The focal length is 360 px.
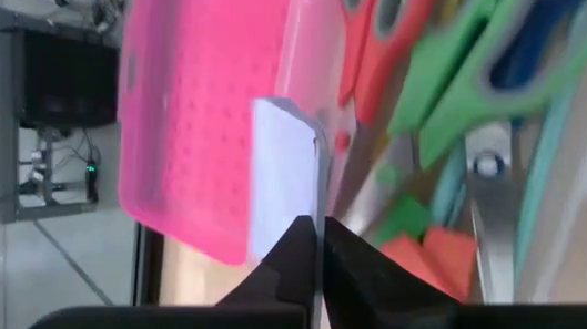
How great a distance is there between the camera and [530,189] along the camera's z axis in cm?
13.7

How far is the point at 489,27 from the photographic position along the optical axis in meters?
0.122

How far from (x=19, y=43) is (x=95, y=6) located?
2.296 ft

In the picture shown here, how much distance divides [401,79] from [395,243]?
7.0 centimetres

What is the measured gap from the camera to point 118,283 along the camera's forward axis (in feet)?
7.250

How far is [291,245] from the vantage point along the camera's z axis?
0.276 feet

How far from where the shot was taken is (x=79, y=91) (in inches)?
78.66

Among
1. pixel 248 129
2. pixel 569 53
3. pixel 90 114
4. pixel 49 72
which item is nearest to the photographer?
pixel 569 53

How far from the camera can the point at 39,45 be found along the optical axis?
180.0 cm

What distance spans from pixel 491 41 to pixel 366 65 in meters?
0.050

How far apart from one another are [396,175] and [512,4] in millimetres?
75

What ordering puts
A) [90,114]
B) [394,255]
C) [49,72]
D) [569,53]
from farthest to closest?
[90,114] → [49,72] → [394,255] → [569,53]

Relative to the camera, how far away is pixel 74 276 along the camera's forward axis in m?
2.586

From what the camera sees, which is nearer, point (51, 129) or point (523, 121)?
point (523, 121)

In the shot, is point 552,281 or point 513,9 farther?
point 552,281

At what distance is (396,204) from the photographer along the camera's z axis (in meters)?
0.165

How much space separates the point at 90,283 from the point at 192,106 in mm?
2720

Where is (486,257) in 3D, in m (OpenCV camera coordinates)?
(0.077, 0.037, 0.144)

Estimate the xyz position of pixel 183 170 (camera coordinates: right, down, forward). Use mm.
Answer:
(-85, 4, 275)

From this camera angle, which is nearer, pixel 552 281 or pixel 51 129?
pixel 552 281

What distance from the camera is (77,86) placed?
1987 millimetres

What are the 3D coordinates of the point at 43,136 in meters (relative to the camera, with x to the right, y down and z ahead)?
(-1.517, -0.169, 2.130)

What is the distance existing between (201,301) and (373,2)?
25.3cm
